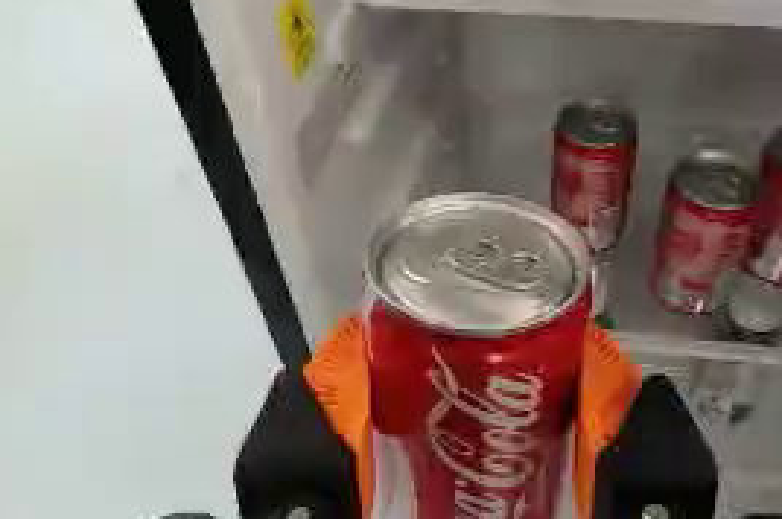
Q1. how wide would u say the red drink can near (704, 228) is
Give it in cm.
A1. approximately 5.2 centimetres

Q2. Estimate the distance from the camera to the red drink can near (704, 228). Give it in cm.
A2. approximately 42.1 centimetres

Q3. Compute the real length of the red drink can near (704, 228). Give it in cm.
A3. approximately 10.7 centimetres

